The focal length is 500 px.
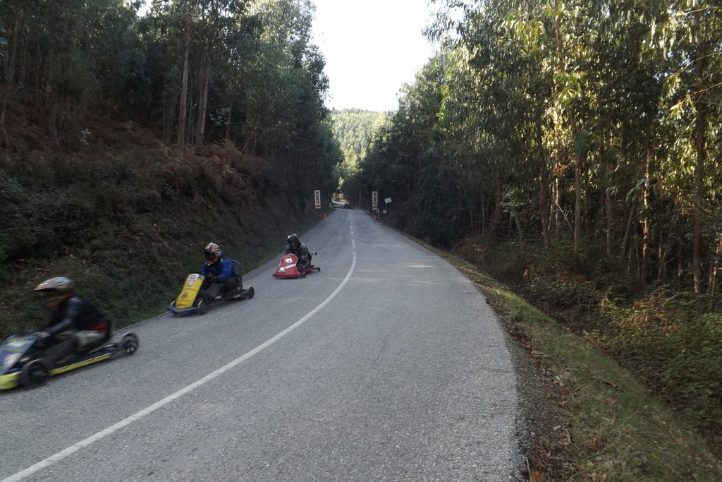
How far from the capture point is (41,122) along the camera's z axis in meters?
20.0

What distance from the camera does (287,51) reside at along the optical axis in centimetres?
3606

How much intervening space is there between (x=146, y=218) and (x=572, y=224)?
17.1 m

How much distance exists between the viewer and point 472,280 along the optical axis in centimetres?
1546

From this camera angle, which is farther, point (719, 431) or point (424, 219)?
point (424, 219)

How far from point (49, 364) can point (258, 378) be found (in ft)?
8.57

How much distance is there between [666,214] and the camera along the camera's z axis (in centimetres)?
1448

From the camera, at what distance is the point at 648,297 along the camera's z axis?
12883mm

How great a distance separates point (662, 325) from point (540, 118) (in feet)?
25.1

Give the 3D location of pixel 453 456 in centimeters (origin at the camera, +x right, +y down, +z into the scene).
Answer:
(76, 176, 411)

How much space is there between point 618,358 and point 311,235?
26.9 metres

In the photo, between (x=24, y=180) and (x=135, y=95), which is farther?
(x=135, y=95)

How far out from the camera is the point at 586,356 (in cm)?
840

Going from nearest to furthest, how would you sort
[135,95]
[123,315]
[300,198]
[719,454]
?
[719,454] → [123,315] → [135,95] → [300,198]

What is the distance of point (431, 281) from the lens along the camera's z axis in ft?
48.1

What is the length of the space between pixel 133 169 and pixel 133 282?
19.3 ft

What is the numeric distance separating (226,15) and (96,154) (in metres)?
10.3

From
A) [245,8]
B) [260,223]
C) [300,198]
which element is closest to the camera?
[245,8]

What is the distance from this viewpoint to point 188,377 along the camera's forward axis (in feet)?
20.5

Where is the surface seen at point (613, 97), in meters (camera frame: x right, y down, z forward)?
(6.76, -3.85, 13.41)

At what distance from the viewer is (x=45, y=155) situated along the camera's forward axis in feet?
48.6

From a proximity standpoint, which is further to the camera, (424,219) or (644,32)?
(424,219)

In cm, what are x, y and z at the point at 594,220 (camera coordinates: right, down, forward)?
(976, -86, 2100)
